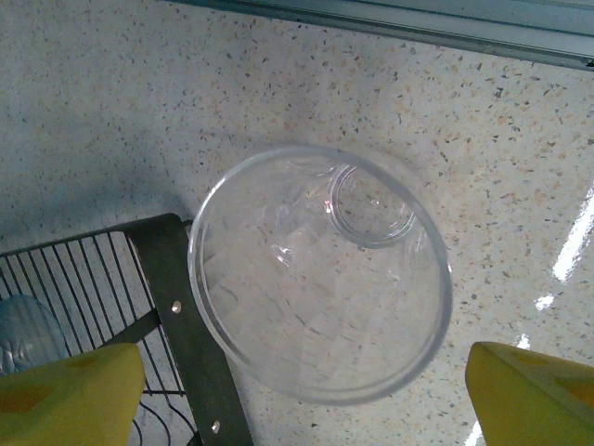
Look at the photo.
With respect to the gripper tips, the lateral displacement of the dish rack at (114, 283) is 17.4 centimeters left.
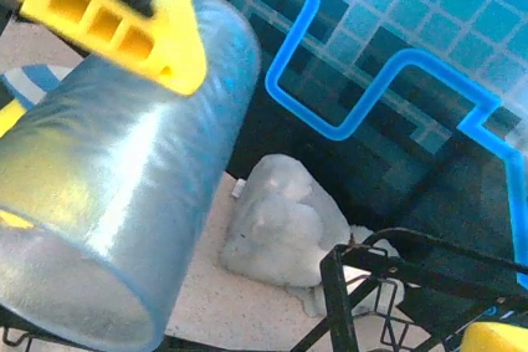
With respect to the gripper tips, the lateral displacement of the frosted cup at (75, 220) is 3.7 centimeters left.
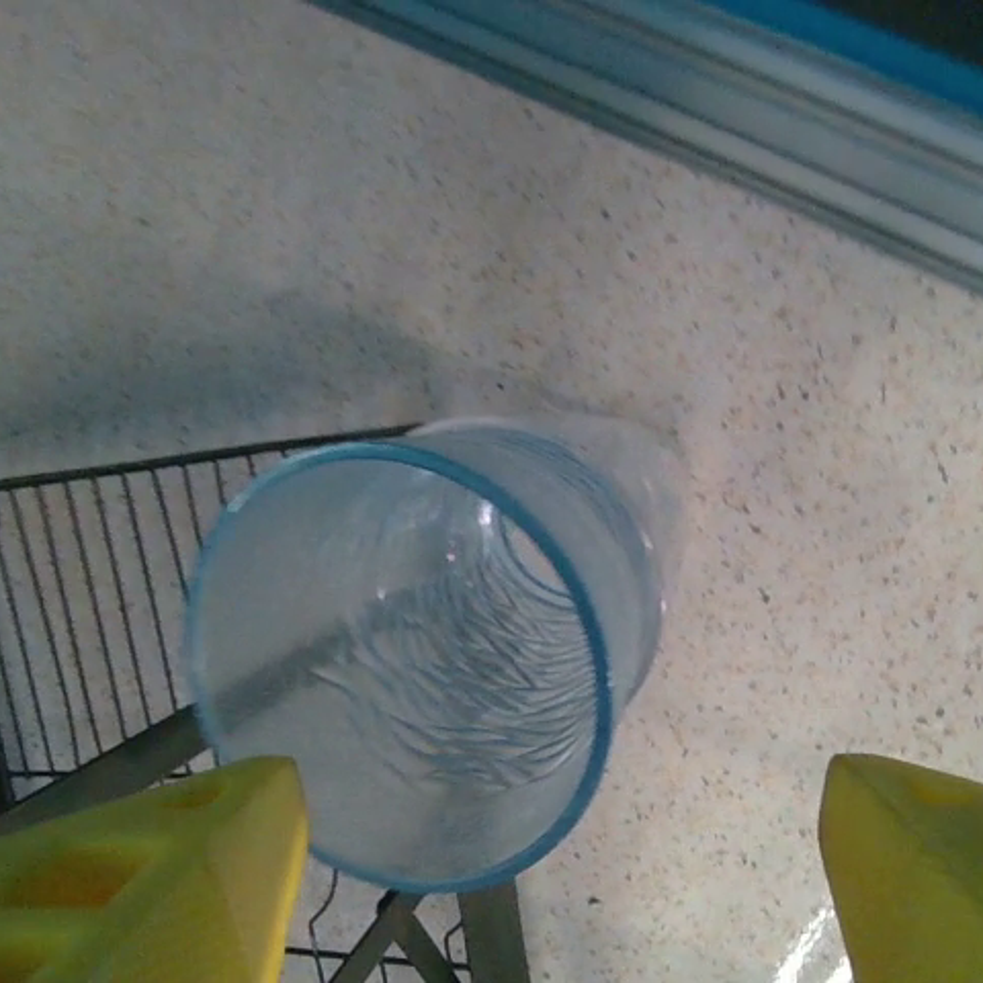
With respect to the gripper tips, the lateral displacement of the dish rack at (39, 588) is 27.3 centimeters left.
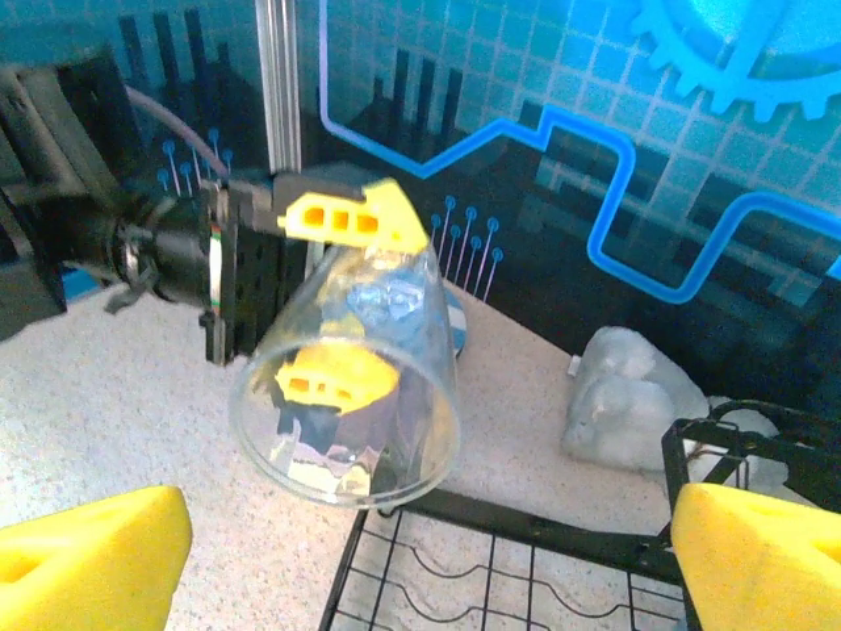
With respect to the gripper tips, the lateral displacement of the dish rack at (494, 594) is 6.3 centimeters right.
